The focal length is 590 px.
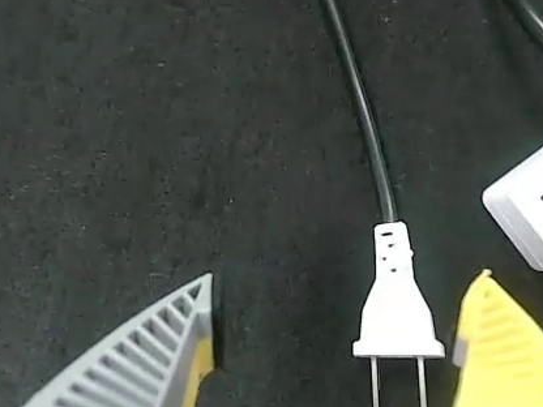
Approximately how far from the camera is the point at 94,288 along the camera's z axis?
0.174 m

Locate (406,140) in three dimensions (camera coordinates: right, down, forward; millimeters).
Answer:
(41, -19, 184)

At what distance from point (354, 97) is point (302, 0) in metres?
0.035

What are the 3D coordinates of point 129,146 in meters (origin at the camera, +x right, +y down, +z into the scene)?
(-0.043, -0.017, 0.179)

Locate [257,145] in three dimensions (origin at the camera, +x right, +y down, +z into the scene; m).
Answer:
(-0.004, -0.018, 0.181)

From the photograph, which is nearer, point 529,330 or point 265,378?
point 529,330

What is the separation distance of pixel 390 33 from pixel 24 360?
0.148 meters

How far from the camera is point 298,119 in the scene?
0.183 metres

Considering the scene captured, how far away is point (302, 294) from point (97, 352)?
8.5 cm

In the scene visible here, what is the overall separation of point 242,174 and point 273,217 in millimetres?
16

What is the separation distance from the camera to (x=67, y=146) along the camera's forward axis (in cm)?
17.8

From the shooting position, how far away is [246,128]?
182 mm

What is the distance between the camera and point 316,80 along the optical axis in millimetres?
185

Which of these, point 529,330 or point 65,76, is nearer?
point 529,330

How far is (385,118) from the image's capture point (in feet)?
0.605

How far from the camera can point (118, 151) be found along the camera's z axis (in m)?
0.179

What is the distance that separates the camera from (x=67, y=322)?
0.172 metres

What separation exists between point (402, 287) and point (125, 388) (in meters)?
0.094

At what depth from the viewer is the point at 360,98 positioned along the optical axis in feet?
0.598

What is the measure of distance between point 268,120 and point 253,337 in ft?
0.215

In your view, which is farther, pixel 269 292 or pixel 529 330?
pixel 269 292
